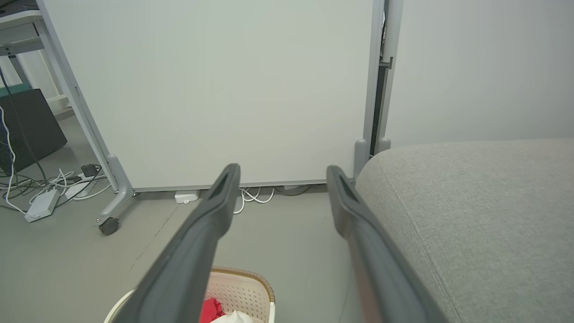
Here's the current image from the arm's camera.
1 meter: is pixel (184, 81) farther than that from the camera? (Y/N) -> N
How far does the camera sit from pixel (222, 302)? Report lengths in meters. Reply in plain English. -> In camera coordinates, pixel (222, 302) has a depth of 0.50 meters.
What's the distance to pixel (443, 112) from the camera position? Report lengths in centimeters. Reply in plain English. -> Measured from the camera, pixel (443, 112) is 70 centimeters away.
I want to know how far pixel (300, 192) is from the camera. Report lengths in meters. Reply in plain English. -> From the lens, pixel (300, 192) is about 0.92 meters away.
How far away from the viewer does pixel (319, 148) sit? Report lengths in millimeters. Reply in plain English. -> In this image, the depth of pixel (319, 148) is roughly 795 millimeters.
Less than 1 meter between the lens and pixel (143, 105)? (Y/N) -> Y
